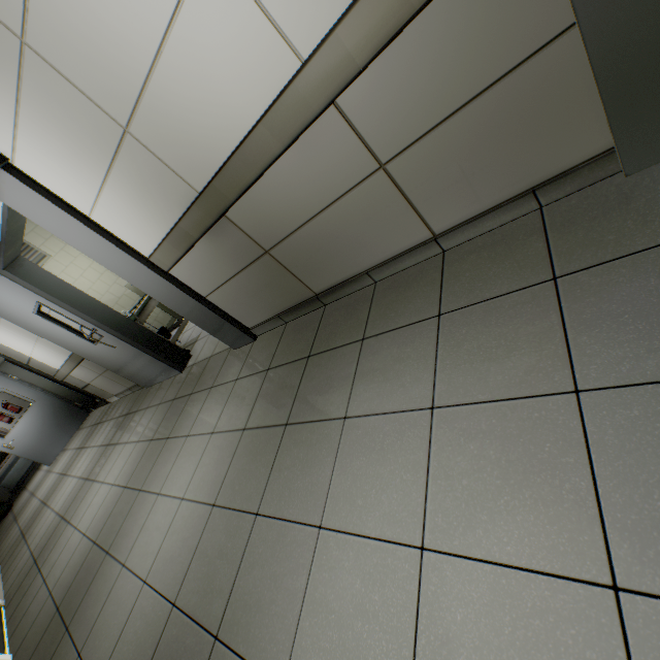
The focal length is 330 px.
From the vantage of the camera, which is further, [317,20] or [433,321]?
[433,321]

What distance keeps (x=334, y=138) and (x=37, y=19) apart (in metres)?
1.41

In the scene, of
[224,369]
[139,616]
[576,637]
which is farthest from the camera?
[224,369]

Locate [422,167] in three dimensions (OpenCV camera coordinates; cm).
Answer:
(44, -78, 158)

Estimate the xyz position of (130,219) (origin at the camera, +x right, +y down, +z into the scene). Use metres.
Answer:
(-1.43, -0.80, 2.37)

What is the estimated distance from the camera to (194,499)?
230cm

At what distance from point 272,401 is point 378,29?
79.8 inches

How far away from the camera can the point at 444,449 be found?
123 centimetres

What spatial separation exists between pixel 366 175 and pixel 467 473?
1.42 m

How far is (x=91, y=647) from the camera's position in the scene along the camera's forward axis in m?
2.16

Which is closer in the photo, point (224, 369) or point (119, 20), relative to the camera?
point (119, 20)

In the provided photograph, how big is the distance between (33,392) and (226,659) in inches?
346

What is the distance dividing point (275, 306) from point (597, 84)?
225 centimetres

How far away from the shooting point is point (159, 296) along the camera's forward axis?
2973mm

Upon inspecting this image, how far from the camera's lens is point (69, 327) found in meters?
4.16

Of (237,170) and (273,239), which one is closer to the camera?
(237,170)

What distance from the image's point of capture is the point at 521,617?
83 centimetres

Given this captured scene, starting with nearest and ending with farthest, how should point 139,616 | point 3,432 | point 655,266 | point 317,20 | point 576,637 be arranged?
point 576,637
point 655,266
point 317,20
point 139,616
point 3,432

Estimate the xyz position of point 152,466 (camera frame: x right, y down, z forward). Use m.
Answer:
(-1.74, 1.34, 3.24)

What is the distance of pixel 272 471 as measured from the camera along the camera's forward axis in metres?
1.87

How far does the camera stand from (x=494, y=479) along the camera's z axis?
3.46 feet

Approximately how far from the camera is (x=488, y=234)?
1.73m

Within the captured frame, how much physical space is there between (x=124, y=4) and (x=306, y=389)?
1.99 m
